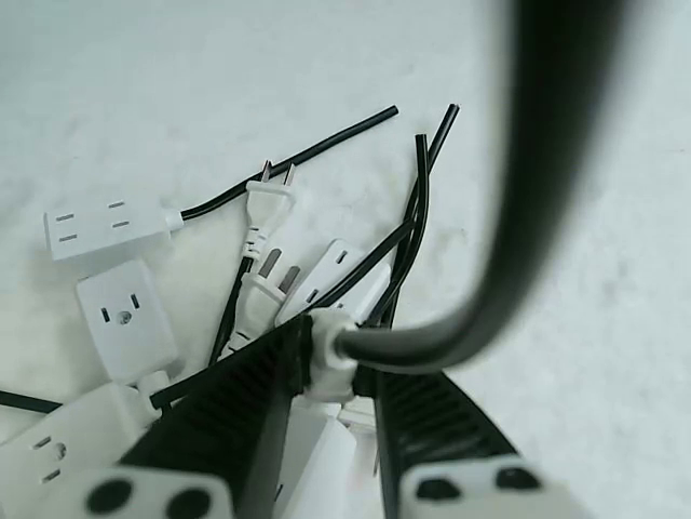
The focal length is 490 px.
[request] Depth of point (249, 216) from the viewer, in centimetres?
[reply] 23.8 centimetres
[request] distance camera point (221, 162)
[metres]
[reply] 0.264 metres
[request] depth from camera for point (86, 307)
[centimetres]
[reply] 20.0 centimetres
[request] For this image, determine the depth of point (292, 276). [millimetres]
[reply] 220 millimetres
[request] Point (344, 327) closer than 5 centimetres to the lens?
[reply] no
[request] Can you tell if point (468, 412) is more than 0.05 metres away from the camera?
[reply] yes
